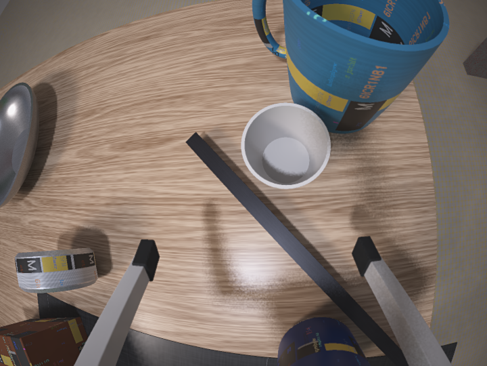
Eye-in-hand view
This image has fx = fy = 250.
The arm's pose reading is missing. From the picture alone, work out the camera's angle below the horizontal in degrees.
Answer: 77 deg
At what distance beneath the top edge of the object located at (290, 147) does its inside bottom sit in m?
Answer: 0.044 m
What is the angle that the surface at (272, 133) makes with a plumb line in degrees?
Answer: 13 deg
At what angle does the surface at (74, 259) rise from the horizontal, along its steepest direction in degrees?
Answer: 78 deg
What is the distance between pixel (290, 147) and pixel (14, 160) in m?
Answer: 0.403 m
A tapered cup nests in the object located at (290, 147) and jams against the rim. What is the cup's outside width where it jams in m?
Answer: 0.055 m
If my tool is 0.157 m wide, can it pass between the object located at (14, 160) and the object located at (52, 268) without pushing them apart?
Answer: No
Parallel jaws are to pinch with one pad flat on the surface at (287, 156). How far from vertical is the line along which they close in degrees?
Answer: 0 deg
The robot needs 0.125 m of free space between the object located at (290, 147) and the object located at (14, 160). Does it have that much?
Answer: Yes
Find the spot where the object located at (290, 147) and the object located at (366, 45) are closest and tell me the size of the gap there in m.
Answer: 0.008 m
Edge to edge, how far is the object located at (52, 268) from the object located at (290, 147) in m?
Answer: 0.162 m
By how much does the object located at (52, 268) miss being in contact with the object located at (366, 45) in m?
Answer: 0.223 m
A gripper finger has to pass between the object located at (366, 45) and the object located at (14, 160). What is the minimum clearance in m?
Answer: 0.270 m
